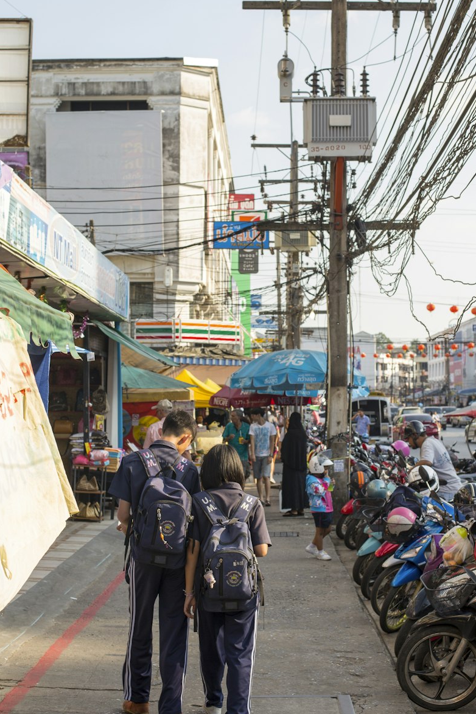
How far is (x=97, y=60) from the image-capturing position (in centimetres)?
3567

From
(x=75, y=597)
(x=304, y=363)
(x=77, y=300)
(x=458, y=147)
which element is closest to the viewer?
(x=458, y=147)

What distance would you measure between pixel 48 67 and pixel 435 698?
3442 centimetres

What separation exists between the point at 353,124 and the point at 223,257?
115ft

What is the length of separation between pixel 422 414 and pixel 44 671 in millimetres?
41680

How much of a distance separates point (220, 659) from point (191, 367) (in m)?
27.4

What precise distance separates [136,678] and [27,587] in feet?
13.2

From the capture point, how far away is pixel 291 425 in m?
15.1

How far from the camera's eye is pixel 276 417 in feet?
114

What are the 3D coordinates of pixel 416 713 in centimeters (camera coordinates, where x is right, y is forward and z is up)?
(114, 557, -228)

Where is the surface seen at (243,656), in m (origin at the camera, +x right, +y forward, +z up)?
(0.03, 4.90, -1.68)

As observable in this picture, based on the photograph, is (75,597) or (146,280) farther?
(146,280)

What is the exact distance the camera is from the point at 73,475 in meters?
14.2

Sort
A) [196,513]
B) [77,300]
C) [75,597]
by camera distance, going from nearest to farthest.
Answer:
[196,513] → [75,597] → [77,300]

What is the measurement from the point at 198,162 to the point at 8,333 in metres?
31.4

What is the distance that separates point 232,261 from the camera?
180 ft

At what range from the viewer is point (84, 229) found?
1366 inches

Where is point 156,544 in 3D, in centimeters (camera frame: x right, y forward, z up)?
(-46, 500, -107)

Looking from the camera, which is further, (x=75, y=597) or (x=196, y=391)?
(x=196, y=391)

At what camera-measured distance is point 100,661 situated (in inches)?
264

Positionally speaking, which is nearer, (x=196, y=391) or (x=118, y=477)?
(x=118, y=477)

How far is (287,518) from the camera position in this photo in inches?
603

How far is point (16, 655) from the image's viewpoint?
681 cm
